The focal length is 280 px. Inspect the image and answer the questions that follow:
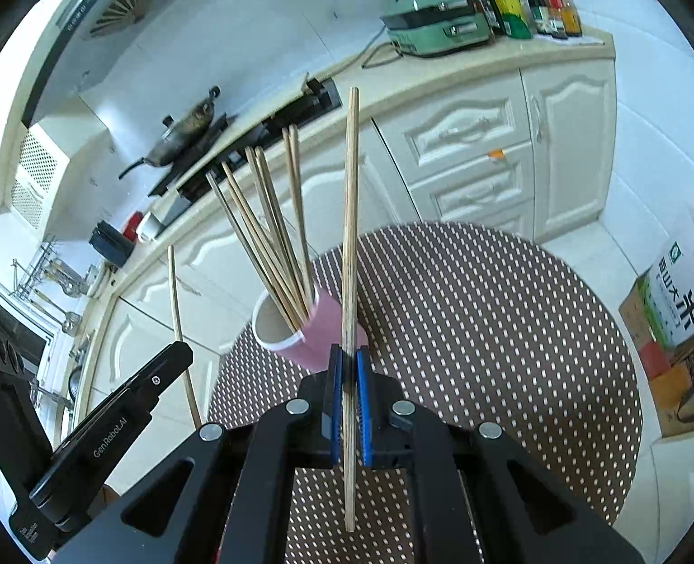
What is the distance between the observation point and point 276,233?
0.246m

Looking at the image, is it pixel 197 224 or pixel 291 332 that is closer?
pixel 291 332

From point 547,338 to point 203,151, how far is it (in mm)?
872

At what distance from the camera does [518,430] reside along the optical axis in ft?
0.606

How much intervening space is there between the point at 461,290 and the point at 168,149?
90.0 centimetres

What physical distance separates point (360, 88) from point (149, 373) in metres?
0.740

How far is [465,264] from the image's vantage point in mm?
303

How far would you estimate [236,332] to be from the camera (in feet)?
3.869

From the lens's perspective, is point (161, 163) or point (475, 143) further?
point (161, 163)

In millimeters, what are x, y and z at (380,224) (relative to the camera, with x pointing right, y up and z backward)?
(95, 165, -778)

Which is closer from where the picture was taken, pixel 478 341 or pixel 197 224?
pixel 478 341

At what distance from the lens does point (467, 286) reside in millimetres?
288

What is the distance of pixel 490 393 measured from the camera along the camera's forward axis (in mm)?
218

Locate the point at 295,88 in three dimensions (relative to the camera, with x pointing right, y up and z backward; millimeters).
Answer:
(-143, 532, -624)

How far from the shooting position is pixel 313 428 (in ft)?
0.233

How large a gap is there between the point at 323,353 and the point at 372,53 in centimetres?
104.4

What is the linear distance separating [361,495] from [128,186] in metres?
1.629

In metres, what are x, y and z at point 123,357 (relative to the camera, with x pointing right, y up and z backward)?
(-0.905, -0.304, -0.828)

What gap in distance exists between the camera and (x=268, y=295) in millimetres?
277

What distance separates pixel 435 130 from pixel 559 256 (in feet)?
2.428

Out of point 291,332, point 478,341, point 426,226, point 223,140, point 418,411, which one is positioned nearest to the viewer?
point 418,411

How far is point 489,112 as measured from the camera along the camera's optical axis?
0.511m

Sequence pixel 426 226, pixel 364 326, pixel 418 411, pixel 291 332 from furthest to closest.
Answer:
pixel 426 226 > pixel 364 326 > pixel 291 332 > pixel 418 411
